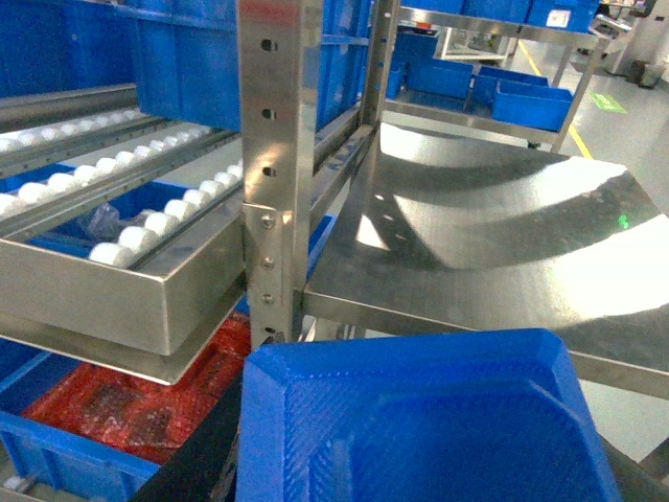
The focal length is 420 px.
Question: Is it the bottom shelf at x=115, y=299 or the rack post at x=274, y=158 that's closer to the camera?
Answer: bottom shelf

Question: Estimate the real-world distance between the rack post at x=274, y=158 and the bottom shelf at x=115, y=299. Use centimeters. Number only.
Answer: 15.9

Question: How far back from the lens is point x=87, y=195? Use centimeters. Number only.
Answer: 48.4

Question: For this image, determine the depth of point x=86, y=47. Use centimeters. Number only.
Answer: 78.2

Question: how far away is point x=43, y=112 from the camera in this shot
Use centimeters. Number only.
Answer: 66.5

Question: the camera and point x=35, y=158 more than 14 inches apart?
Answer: yes

